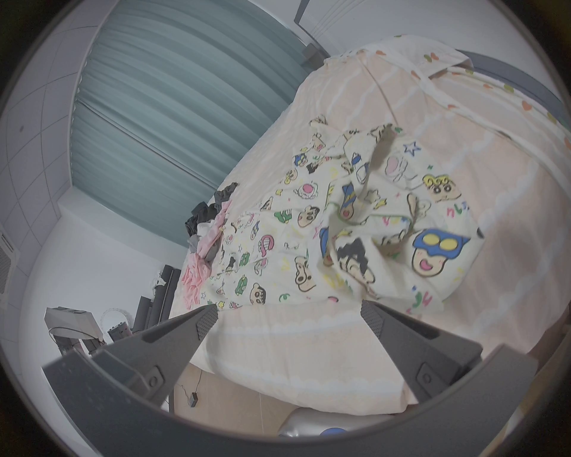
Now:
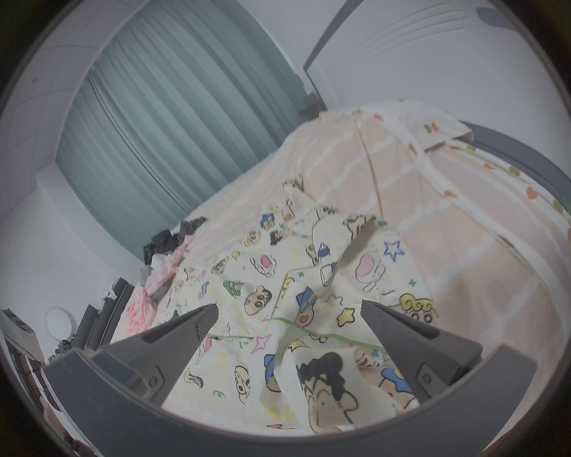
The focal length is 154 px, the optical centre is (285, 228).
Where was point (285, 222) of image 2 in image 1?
[318, 152]
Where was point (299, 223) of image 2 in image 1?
[331, 148]
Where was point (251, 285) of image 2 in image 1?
[299, 209]
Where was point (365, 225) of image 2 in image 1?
[385, 130]
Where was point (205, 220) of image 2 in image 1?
[237, 184]
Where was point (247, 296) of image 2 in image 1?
[299, 214]
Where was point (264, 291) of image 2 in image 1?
[312, 208]
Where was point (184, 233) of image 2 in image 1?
[220, 201]
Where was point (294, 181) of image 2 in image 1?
[318, 119]
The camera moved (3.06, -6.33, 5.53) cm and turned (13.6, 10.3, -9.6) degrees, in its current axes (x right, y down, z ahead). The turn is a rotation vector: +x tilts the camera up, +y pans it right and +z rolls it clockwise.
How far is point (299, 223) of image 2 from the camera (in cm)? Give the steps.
Match in image 1: (331, 148)
Lens distortion: too large to triangulate
Estimated depth ~ 25.4 cm
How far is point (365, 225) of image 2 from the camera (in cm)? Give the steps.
Match in image 1: (385, 130)
Lens distortion: too large to triangulate
Estimated depth ~ 16.8 cm
